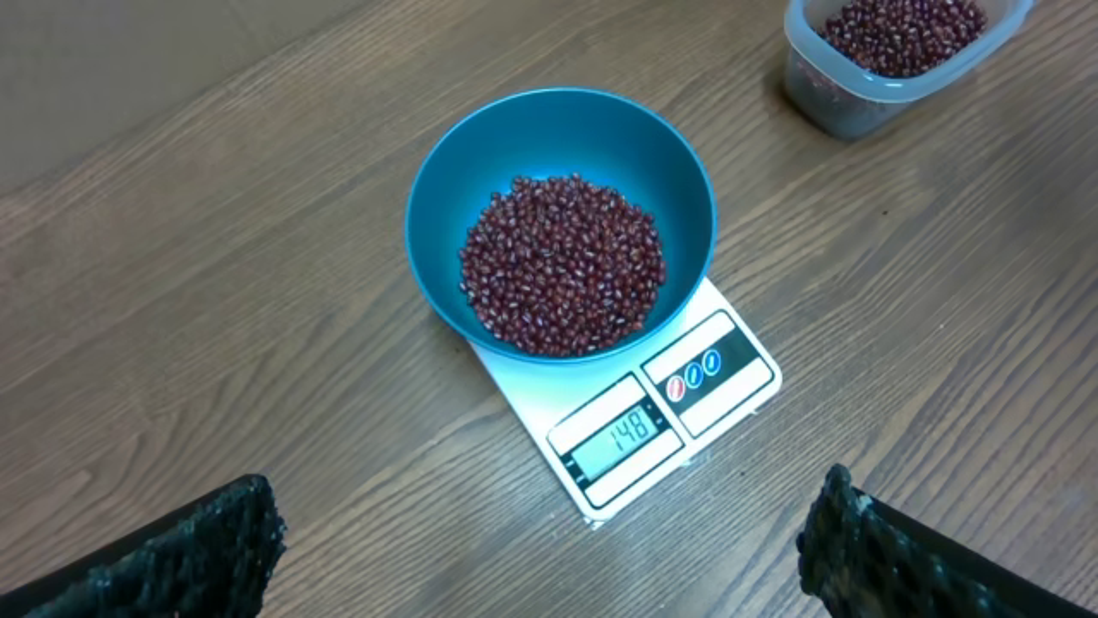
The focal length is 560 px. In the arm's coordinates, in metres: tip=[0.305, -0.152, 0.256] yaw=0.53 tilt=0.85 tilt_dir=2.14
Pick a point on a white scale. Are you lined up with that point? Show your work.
White scale: at (623, 412)
Going straight down, the gripper lands at: (568, 532)
Gap right in the picture: about 0.034 m
Gap up in the picture: about 0.068 m
Picture right, in the arm's axes = (cos(yaw), sin(yaw)) = (cos(0.53), sin(0.53)) = (0.863, 0.506)
Picture up, in the arm's axes = (-sin(yaw), cos(yaw)) = (-0.506, 0.863)
Move = gap right * picture right + gap up * picture up = 0.034 * (0.863, 0.506) + 0.068 * (-0.506, 0.863) = (-0.005, 0.076) m
Target = tip + move = (0.305, -0.152) + (-0.005, 0.076) = (0.300, -0.076) m
Distance to move = sqrt((-0.005)^2 + 0.076^2) = 0.076 m
Lined up (within 0.02 m)? 0.076 >= 0.02, so no
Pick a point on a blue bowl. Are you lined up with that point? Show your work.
Blue bowl: at (555, 131)
Going straight down, the gripper lands at: (568, 532)
Gap right in the picture: about -0.007 m
Gap up in the picture: about 0.234 m
Picture right, in the arm's axes = (cos(yaw), sin(yaw)) = (cos(0.53), sin(0.53)) = (0.863, 0.506)
Picture up, in the arm's axes = (-sin(yaw), cos(yaw)) = (-0.506, 0.863)
Move = gap right * picture right + gap up * picture up = -0.007 * (0.863, 0.506) + 0.234 * (-0.506, 0.863) = (-0.124, 0.198) m
Target = tip + move = (0.305, -0.152) + (-0.124, 0.198) = (0.181, 0.046) m
Distance to move = sqrt((-0.124)^2 + 0.198^2) = 0.234 m
Lined up (within 0.02 m)? 0.234 >= 0.02, so no
